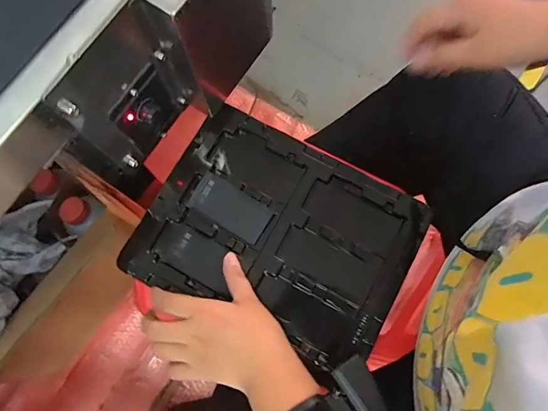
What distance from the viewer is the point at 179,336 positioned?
37.7 centimetres

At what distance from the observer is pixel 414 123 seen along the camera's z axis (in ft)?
2.220

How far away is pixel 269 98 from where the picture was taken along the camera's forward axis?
1117 mm

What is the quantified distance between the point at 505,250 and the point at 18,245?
0.721 metres

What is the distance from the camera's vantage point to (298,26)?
1.199 metres

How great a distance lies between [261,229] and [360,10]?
1.107m

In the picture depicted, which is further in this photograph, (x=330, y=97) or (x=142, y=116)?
(x=330, y=97)

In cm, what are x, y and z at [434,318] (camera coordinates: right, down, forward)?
(14.4, 10.2, 37.3)

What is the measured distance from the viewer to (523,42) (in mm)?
337

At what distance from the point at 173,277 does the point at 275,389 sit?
0.166 meters

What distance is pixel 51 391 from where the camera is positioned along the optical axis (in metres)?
0.847

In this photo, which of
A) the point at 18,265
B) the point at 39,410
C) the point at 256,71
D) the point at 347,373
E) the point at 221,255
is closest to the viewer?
the point at 347,373

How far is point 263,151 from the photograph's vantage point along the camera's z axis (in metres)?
0.471

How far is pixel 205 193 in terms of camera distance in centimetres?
45.3

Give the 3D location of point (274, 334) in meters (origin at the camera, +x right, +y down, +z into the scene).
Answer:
(0.001, 0.117, 0.374)

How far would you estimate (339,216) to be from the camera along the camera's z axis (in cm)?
45.5

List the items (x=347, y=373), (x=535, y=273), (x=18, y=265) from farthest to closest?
(x=18, y=265), (x=347, y=373), (x=535, y=273)

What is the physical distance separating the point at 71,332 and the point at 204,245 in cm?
62.3

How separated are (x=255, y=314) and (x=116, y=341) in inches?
27.84

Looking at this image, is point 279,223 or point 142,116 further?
point 279,223

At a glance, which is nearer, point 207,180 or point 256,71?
point 207,180

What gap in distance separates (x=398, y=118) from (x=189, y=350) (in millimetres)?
501

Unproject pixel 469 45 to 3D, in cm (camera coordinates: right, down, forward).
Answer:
(16.7, -13.7, 35.5)
